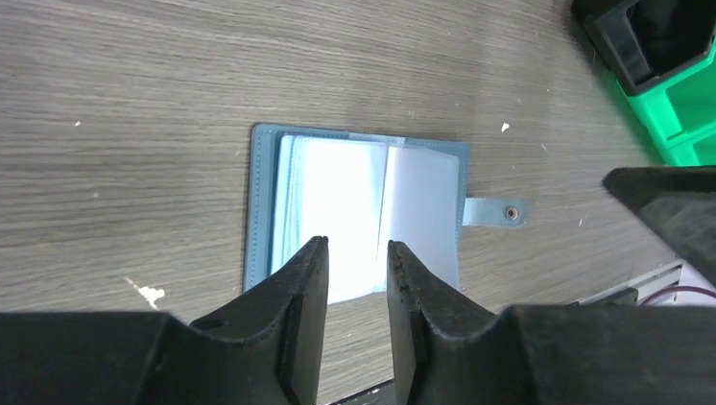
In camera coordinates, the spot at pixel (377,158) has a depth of 10 inches.
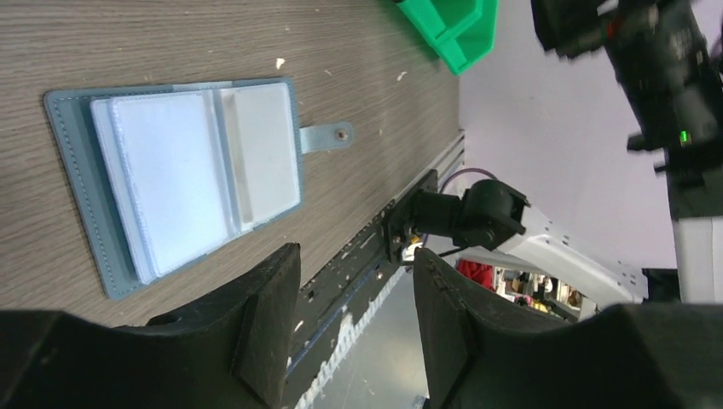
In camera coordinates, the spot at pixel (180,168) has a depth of 8 inches.
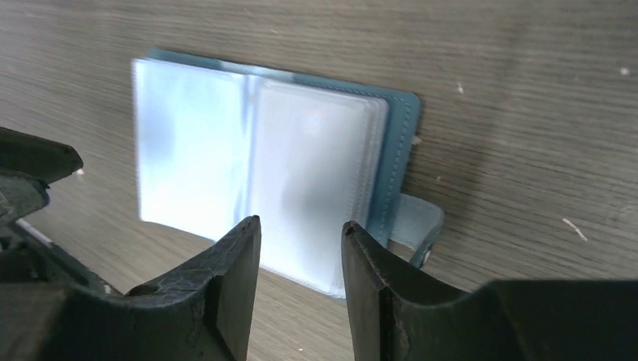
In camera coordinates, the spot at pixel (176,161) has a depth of 8 inches.
